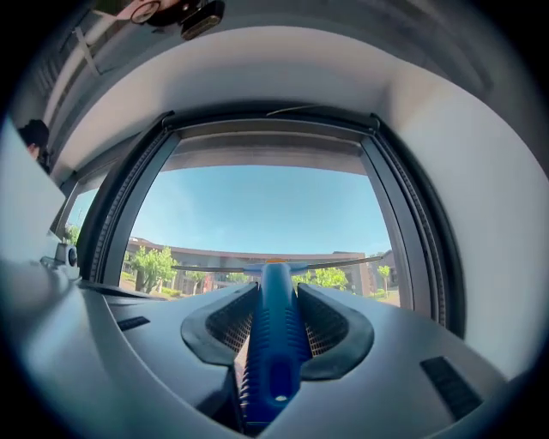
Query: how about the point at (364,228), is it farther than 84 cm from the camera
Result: No
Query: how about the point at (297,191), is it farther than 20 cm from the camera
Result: Yes
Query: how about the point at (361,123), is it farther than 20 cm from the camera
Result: Yes
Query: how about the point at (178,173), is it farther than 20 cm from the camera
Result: Yes
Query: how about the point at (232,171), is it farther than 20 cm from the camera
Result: Yes
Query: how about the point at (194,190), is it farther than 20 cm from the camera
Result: Yes
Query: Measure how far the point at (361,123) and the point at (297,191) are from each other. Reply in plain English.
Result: It's about 35.7 cm.
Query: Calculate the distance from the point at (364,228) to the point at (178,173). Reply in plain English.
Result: Estimated: 78.9 cm.
